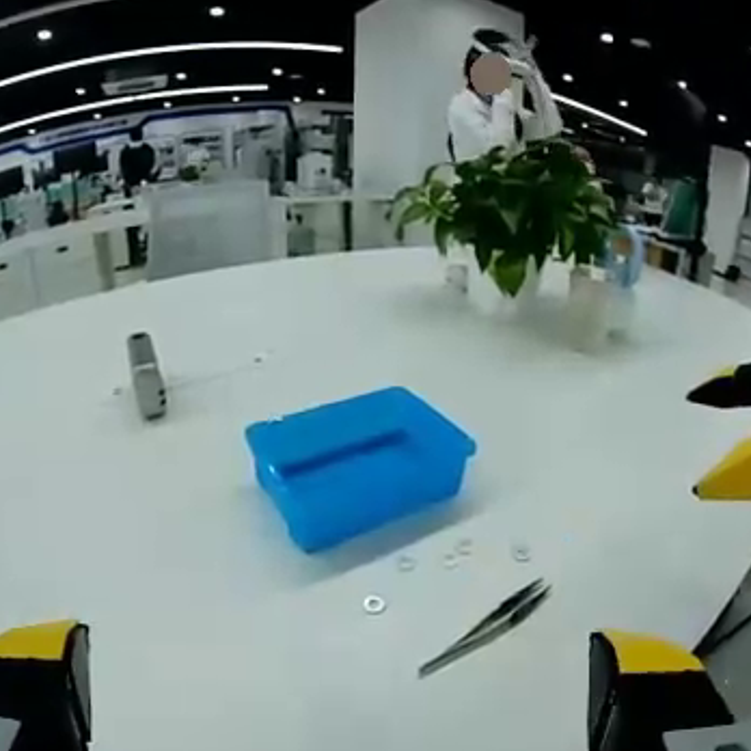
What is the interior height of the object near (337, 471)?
About 5 cm.
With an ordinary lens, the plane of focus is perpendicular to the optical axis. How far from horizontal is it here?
About 62°.
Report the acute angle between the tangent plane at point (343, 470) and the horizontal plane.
About 3°.
